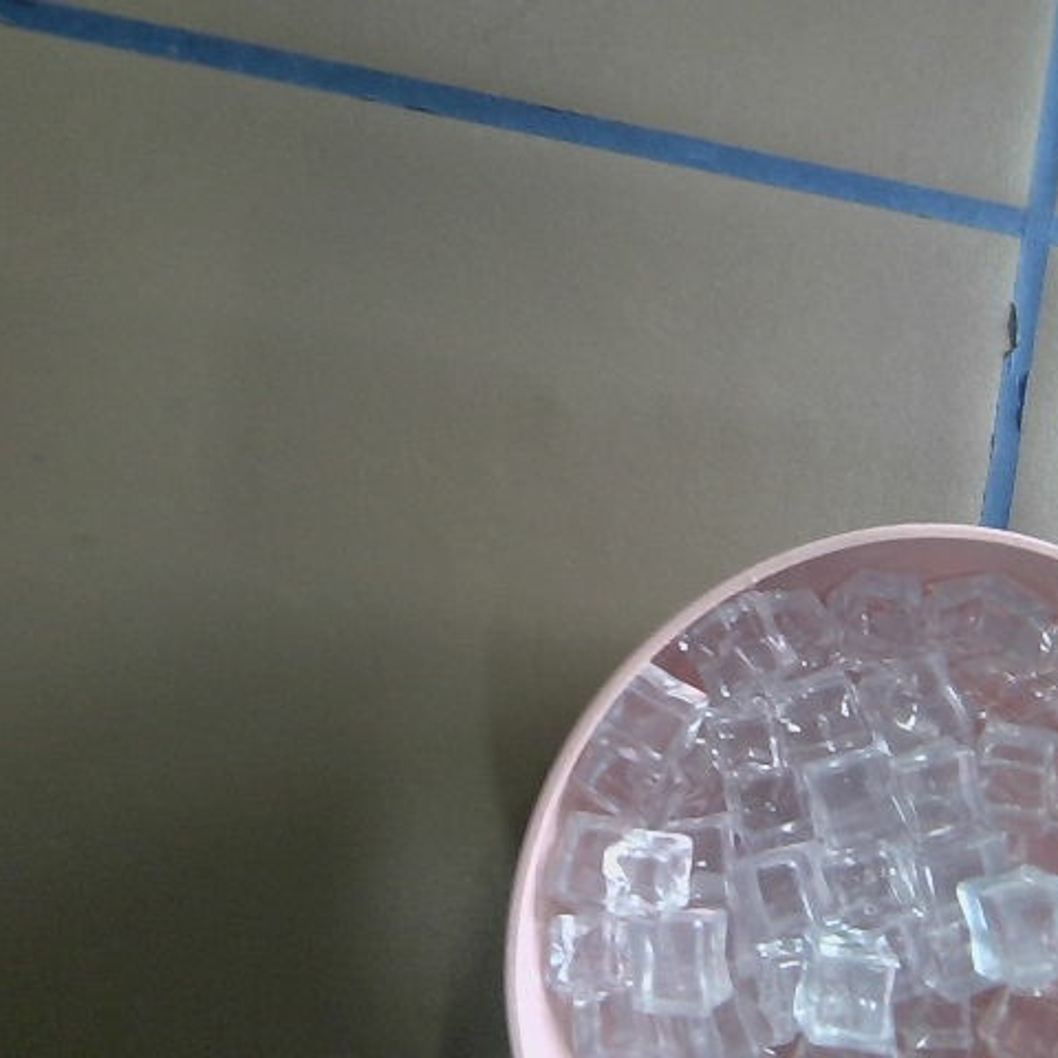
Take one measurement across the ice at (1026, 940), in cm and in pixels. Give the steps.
Actual size ≈ 2.9 cm
Edge pixels: (1010, 871), (1037, 987)
Apparent size = sqrt((1037 - 1010)^2 + (987 - 871)^2) = 119 px
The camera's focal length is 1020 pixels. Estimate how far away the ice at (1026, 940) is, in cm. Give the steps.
Distance = focal length * actual size / apparent size = 1020 * 2.9 / 119 = 24.9 cm
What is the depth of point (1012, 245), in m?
0.355
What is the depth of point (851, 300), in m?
0.347
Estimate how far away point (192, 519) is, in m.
0.316
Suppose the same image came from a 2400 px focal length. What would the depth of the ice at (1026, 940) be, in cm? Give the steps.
Distance = focal length * actual size / apparent size = 2400 * 2.9 / 119 = 58.5 cm
